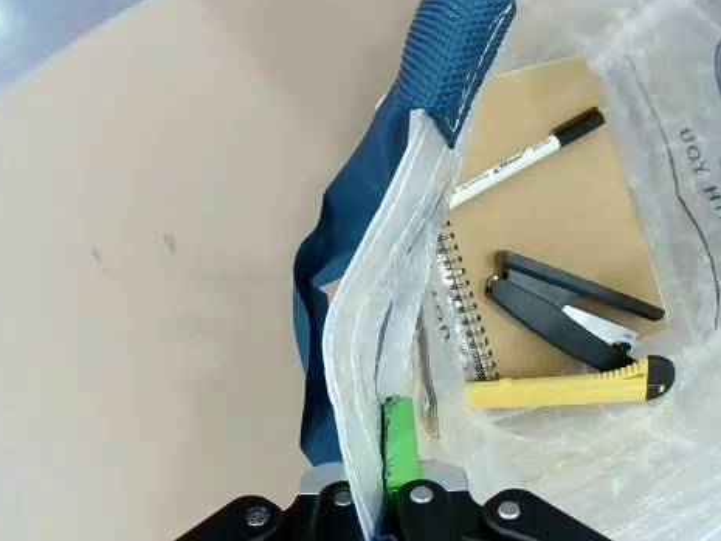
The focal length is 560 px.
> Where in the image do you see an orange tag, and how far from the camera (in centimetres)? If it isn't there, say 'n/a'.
n/a
> Locate the marker with one point. If it isn't there, say 'n/a'.
(526,158)
> Does this frame include the yellow cutter? Write 1 for yes and 0 for no.
1
> Let me know the depth of the surface at (16,344).
38.3 centimetres
> At which pixel can you see the brown spiral notebook, and how far away, in centimetres? If it isn't there, say 'n/a'.
(555,185), 36.9 centimetres
> What depth does the camera see the black stapler at? If it isn't there, say 'n/a'.
34.7 centimetres
